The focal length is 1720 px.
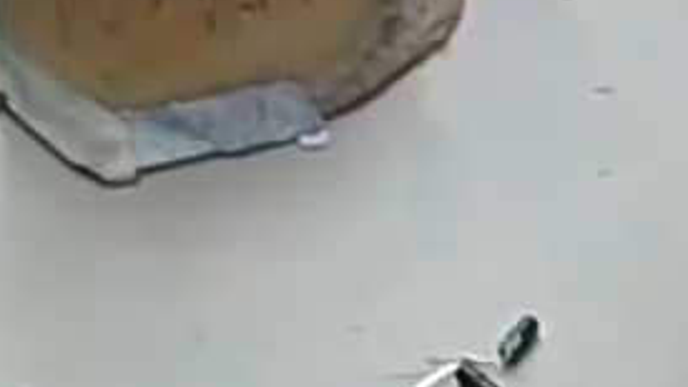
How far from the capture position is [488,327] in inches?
11.95

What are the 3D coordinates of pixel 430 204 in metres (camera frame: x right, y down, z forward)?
(0.017, 0.002, 0.328)

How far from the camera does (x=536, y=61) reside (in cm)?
35.7

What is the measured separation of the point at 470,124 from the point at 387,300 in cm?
5.0

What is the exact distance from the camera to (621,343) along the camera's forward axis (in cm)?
30.0

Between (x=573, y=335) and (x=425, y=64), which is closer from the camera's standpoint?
(x=573, y=335)

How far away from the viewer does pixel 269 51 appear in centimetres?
34.5

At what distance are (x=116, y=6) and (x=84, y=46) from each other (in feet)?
0.044

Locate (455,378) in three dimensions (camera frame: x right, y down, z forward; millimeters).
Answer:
(19, 32, 295)

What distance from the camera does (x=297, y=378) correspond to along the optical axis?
0.300 meters

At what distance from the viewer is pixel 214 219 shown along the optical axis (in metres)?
0.333

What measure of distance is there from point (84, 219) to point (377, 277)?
2.44 inches

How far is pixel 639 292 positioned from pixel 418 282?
40mm

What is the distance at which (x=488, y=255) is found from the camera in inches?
12.41

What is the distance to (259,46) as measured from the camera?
343 millimetres

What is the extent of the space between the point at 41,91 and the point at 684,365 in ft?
0.478

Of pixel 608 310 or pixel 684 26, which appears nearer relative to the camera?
pixel 608 310

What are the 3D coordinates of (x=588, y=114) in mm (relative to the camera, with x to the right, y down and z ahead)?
(49, -16, 344)

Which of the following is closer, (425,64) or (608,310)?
(608,310)

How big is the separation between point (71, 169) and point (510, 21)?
9.9 centimetres

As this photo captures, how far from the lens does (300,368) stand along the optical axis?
0.302 m
